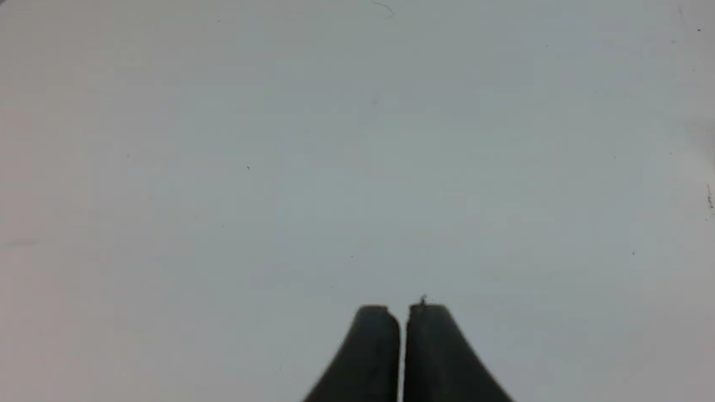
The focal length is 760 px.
Q: distance camera the spot at pixel (64, 173)
(in meters)
A: 0.335 meters.
Q: What distance is there between the spot at pixel (300, 358) and the spot at pixel (686, 194)? (in meters)
A: 0.189 meters.
Q: Is the spot at pixel (399, 56) nearer to the point the photo was taken from than the spot at pixel (250, 194)?
A: No.
Q: What is the depth value of the spot at pixel (300, 358)? (in meters)
A: 0.270 meters.
Q: Can you tell how far the spot at pixel (603, 148) is from the camera? (in meters)
A: 0.360 meters.
Q: the camera and the spot at pixel (686, 194) more than 0.2 meters apart?
A: Yes.
Q: depth from camera for the spot at pixel (86, 240)
(in meters)
A: 0.307 meters.
